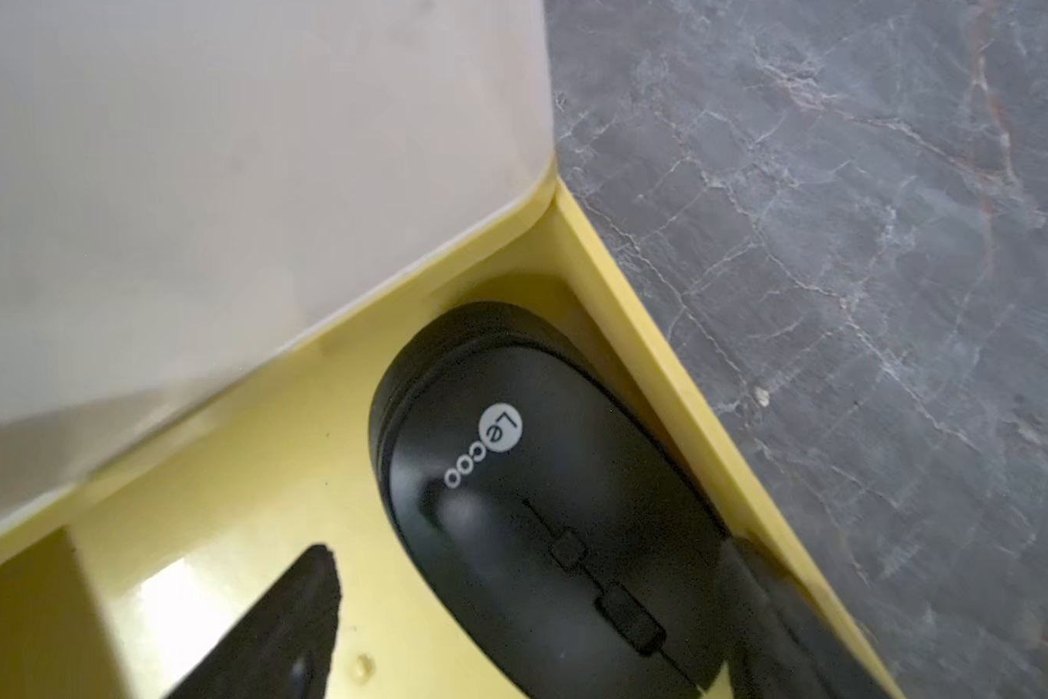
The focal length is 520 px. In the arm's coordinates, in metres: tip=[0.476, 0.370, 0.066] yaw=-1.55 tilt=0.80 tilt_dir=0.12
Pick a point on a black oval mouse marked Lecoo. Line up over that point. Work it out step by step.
Black oval mouse marked Lecoo: at (559, 530)
Spot straight below the gripper: (523, 568)
Error right in the image ≈ 0.007 m
Error up in the image ≈ 0.007 m
Image right, in the arm's axes = (cos(yaw), sin(yaw)) = (cos(-1.55), sin(-1.55)) = (0.021, -1.000)
Image up, in the arm's axes = (-sin(yaw), cos(yaw)) = (1.000, 0.021)
Move = error right · image right + error up · image up = 0.007 · (0.021, -1.000) + 0.007 · (1.000, 0.021) = (0.007, -0.007) m
Target = tip + move = (0.476, 0.370) + (0.007, -0.007) = (0.483, 0.363) m
Length of the move = √(0.007² + (-0.007)²) = 0.010 m
Lined up to begin with (within 0.02 m)? 0.010 < 0.02, so yes
